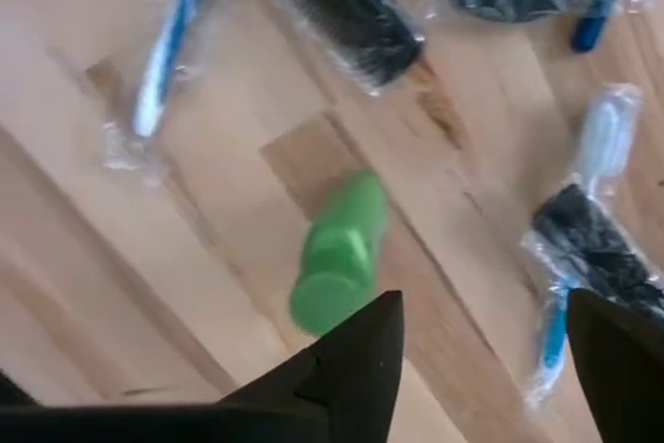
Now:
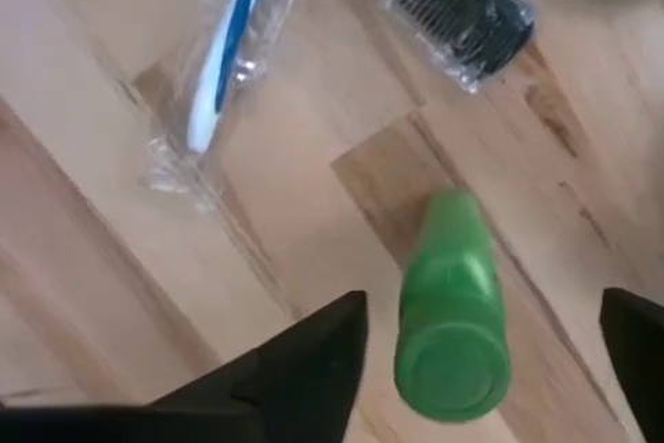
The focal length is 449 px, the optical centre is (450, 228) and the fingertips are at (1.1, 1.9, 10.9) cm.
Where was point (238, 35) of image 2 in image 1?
[177, 44]
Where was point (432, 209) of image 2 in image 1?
[342, 188]
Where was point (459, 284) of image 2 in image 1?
[342, 248]
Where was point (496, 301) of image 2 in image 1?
[367, 261]
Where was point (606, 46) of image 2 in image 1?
[483, 63]
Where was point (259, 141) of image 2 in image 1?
[198, 128]
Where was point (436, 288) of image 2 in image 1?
[325, 250]
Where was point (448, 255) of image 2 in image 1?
[337, 226]
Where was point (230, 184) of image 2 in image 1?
[174, 163]
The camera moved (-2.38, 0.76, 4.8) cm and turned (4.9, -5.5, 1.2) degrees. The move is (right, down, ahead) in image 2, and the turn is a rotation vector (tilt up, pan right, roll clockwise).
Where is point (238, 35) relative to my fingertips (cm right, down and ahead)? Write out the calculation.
Match in image 1: (177, 44)
Lens distortion: small
Corrected for the turn = (177, 44) rotated by (-4.9, 5.5, -1.2) degrees = (237, 100)
Disparity in y = 100 - 35 = 65 px
Pixels from centre = 100 - 228 = -128 px
Depth = (focal length × move down - pixels from centre × move ahead) / disparity = (449 × 0.76 - (-128) × 4.8) / 65 = (341.24 - (-614.4)) / 65 = 955.64 / 65 = 14.7 cm
Right of the camera = (x - centre x) × depth / focal length = (238 - 450) × 14.7 / 449 = -6.9 cm
Down from the camera = (y - centre y) × depth / focal length = (35 - 228) × 14.7 / 449 = -6.3 cm
Offset = (right, down, depth) - fingertips = (-6.9, -6.3, 14.7) - (1.1, 1.9, 10.9) = (-8.0, -8.2, 3.8) cm
Between the fingers? no
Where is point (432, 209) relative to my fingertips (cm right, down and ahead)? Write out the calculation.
Match in image 1: (342, 188)
Lens distortion: small
Corrected for the turn = (342, 188) rotated by (-4.9, 5.5, -1.2) degrees = (387, 229)
Disparity in x = 387 - 432 = -45 px
Pixels from centre = 387 - 450 = -63 px
Depth = (focal length × move right - pixels from centre × move ahead) / disparity = (449 × (-2.38) - (-63) × 4.8) / (-45) = (-1068.62 - (-302.4)) / (-45) = -766.22 / (-45) = 17.0 cm
Right of the camera = (x - centre x) × depth / focal length = (432 - 450) × 17.0 / 449 = -0.7 cm
Down from the camera = (y - centre y) × depth / focal length = (209 - 228) × 17.0 / 449 = -0.7 cm
Offset = (right, down, depth) - fingertips = (-0.7, -0.7, 17.0) - (1.1, 1.9, 10.9) = (-1.8, -2.6, 6.1) cm
Between the fingers? no
